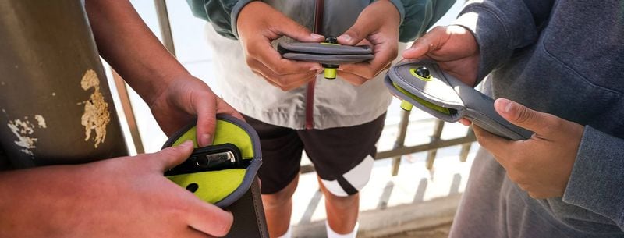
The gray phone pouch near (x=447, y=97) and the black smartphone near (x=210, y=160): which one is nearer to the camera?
the black smartphone
